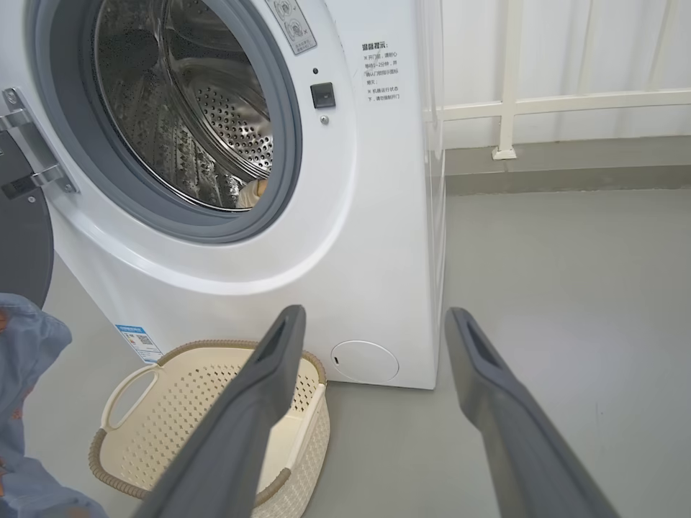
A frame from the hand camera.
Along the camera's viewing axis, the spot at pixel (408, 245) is 0.39 m out.
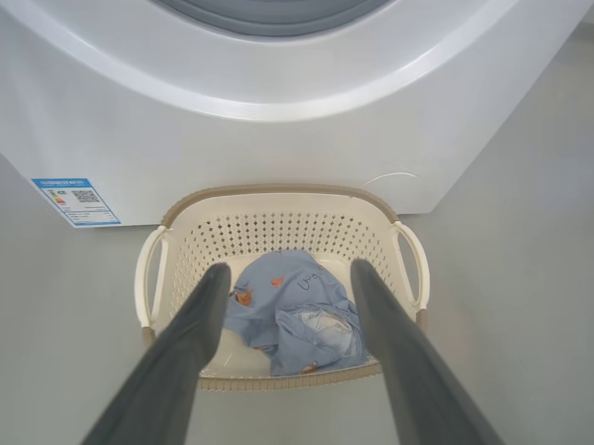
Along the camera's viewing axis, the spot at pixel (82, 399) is 0.35 m out.
